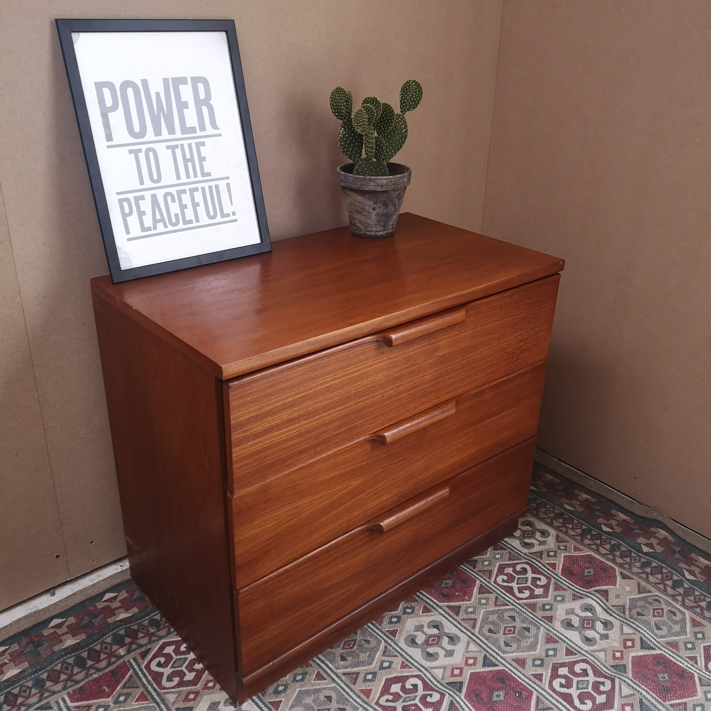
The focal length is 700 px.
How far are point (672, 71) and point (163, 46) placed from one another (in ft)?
3.44

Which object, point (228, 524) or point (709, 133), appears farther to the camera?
point (709, 133)

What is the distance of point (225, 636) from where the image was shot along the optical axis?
122 centimetres

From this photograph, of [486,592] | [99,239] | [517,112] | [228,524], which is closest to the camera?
[228,524]

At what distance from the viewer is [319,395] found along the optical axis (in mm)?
1107

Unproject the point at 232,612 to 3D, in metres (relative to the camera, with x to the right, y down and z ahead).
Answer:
(-0.21, 0.43, 1.18)

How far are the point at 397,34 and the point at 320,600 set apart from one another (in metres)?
1.23

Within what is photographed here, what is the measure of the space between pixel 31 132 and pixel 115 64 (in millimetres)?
185

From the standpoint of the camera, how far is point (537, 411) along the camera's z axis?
5.24ft

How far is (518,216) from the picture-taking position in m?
1.91

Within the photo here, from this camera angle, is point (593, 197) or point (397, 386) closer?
point (397, 386)

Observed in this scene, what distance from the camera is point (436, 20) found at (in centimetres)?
165

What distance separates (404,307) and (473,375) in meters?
0.27

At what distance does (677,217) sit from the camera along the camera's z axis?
1570 mm

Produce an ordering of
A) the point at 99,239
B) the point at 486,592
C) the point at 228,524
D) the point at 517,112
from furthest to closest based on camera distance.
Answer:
the point at 517,112
the point at 486,592
the point at 99,239
the point at 228,524

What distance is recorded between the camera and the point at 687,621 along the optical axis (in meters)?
1.49

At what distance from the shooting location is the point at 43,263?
1.25m

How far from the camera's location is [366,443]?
1.23 meters

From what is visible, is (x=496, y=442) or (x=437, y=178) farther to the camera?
(x=437, y=178)

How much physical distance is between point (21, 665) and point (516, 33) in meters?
1.79

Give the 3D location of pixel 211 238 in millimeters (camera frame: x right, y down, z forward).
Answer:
(-278, -227, 1357)

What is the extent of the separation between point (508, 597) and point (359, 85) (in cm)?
118

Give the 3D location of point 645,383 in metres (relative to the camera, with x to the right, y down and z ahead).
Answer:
(0.71, 0.07, 1.72)
